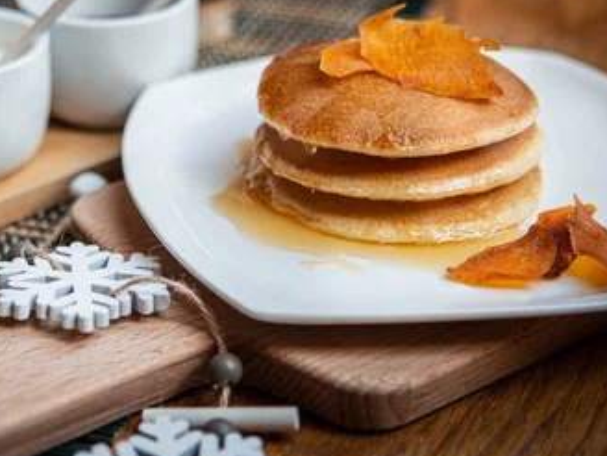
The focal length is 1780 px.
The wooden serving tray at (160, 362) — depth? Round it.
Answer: 60 centimeters or so.
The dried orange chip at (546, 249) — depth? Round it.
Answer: 62 centimeters or so.
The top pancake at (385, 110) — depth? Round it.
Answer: 64 centimeters or so.
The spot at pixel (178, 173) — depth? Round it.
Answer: 70 centimeters or so.
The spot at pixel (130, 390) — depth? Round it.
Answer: 59 centimeters or so.
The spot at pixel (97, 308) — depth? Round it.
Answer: 61 centimeters or so.
